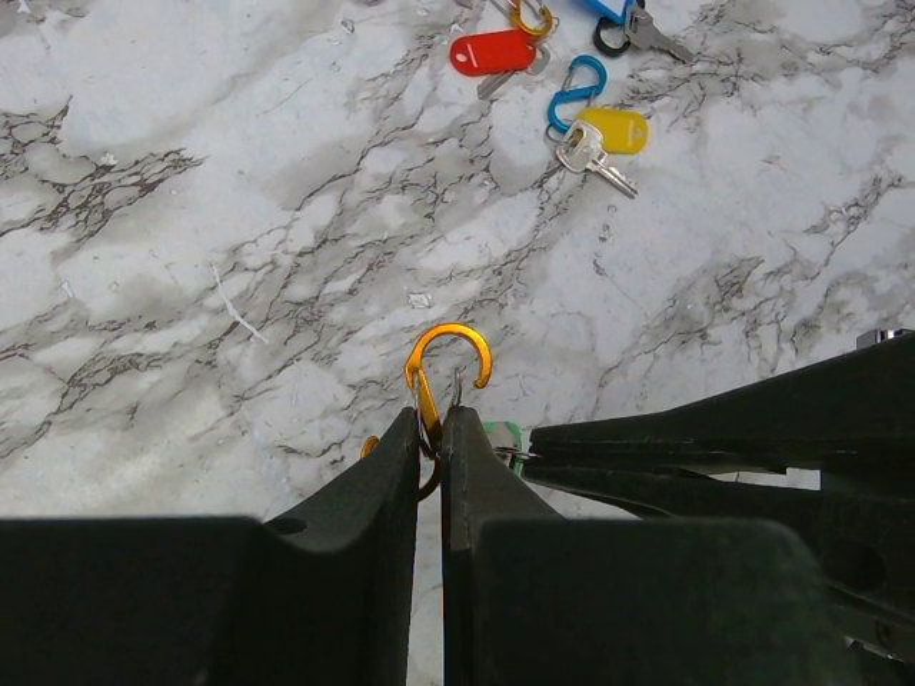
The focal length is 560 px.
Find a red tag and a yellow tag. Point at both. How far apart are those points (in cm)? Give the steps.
Red tag: pixel (506, 50), depth ≈ 29.8 cm
Yellow tag: pixel (624, 129), depth ≈ 30.8 cm
Offset across the image ≈ 7.6 cm
Depth offset = 30.8 - 29.8 = 1.0 cm
Distance = √(offset across the image² + depth offset²) = √(7.6² + 1.0²) = 7.7 cm
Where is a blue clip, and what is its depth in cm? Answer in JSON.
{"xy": [579, 93], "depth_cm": 30.5}
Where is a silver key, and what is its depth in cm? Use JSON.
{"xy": [579, 150], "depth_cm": 30.0}
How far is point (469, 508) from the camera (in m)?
0.08
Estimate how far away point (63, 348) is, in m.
0.22
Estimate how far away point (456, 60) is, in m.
0.29
